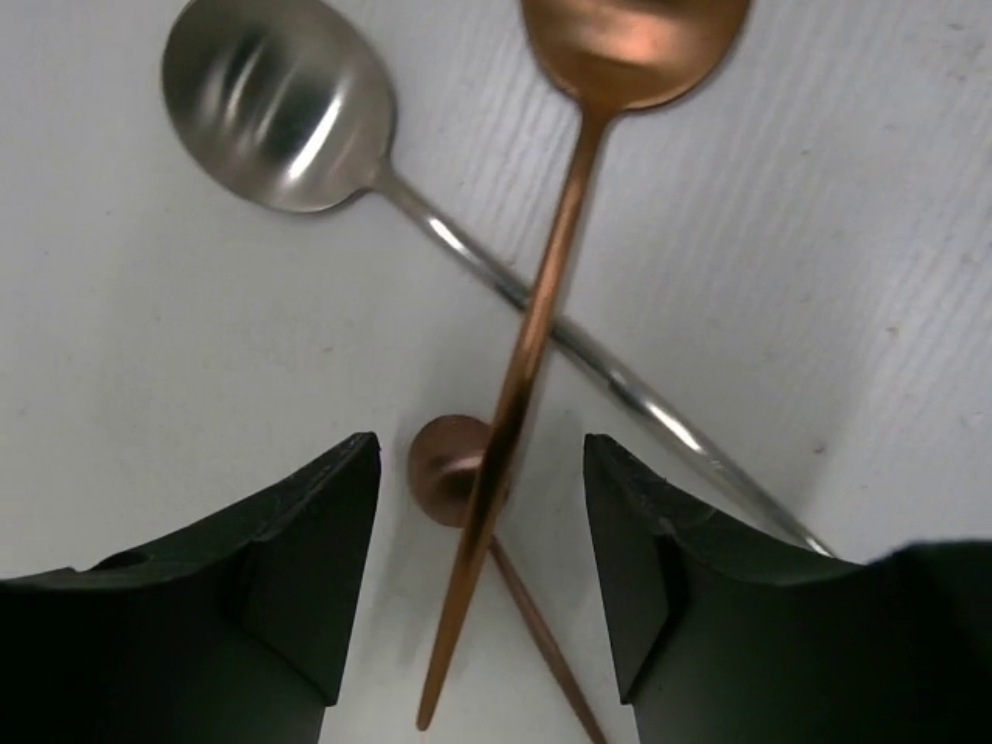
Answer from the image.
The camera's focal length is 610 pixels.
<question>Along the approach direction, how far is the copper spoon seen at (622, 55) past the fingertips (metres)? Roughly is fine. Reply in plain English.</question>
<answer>Estimated 0.05 m.</answer>
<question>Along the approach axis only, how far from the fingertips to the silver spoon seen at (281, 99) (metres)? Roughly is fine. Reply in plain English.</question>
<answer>Roughly 0.05 m ahead of the tips.</answer>
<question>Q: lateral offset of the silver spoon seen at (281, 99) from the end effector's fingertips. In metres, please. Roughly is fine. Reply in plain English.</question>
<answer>Maybe 0.04 m left.</answer>
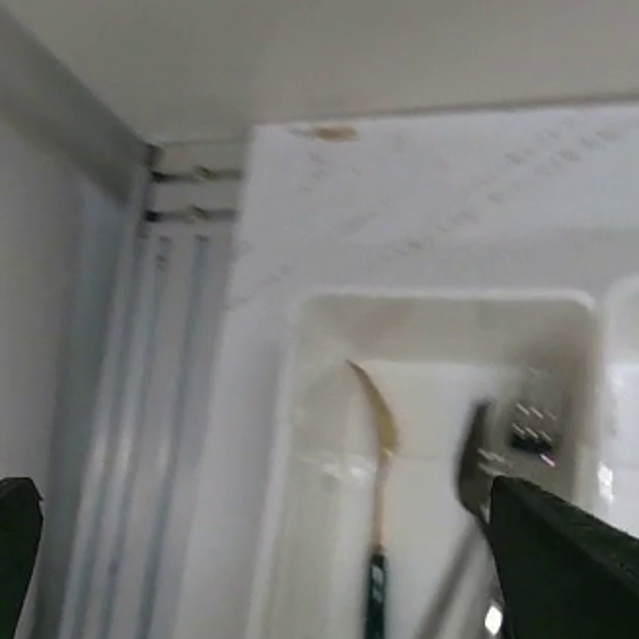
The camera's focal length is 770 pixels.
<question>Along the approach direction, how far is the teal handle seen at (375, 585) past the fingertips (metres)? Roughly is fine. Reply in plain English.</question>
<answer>Estimated 0.10 m.</answer>
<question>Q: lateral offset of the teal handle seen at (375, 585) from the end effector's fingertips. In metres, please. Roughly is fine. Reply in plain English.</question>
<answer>Maybe 0.05 m right.</answer>
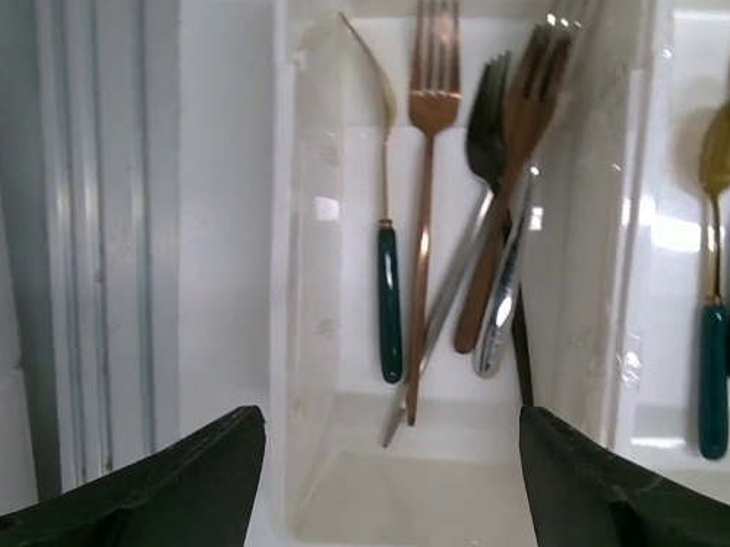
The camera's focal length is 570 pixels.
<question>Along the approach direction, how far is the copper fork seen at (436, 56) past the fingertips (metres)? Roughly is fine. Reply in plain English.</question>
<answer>Estimated 0.22 m.</answer>
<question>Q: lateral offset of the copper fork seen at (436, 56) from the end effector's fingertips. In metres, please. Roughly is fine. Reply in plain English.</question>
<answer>Maybe 0.02 m right.</answer>
